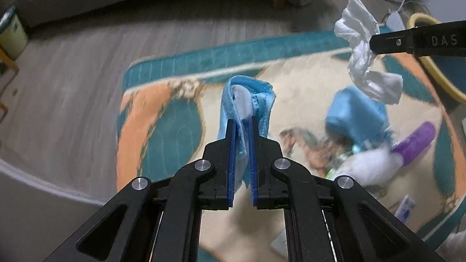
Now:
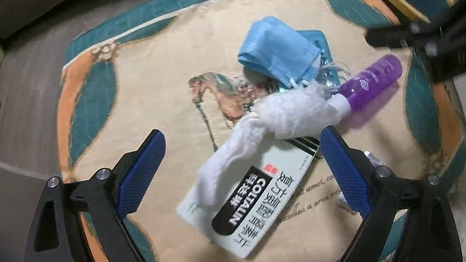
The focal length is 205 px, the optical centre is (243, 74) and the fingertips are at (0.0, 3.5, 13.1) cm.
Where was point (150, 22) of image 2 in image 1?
[239, 68]
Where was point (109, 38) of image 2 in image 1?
[190, 74]
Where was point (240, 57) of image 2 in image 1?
[329, 119]
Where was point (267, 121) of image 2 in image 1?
[356, 174]
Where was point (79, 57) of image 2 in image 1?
[153, 86]
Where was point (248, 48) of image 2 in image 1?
[338, 114]
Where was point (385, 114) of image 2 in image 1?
[421, 166]
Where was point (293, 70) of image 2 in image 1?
[367, 133]
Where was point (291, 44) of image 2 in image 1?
[369, 114]
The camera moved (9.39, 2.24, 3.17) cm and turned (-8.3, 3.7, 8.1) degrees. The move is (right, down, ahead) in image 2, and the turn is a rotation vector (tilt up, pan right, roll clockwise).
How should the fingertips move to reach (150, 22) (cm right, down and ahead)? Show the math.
In image 1: (239, 68)
Lens distortion: too large to triangulate
Estimated depth ≈ 24.7 cm
Right of the camera ≈ -12.3 cm
Down from the camera ≈ -7.0 cm
From the fingertips = (right, down, depth) − fingertips = (-12.3, -7.0, 24.7) − (0.0, 3.5, 13.1) = (-12.3, -10.5, 11.6) cm
Between the fingers? no
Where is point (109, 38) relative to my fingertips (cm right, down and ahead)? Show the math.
In image 1: (190, 74)
Lens distortion: too large to triangulate
Estimated depth ≈ 23.9 cm
Right of the camera ≈ -18.8 cm
Down from the camera ≈ -5.1 cm
From the fingertips = (right, down, depth) − fingertips = (-18.8, -5.1, 23.9) − (0.0, 3.5, 13.1) = (-18.8, -8.6, 10.8) cm
Between the fingers? no
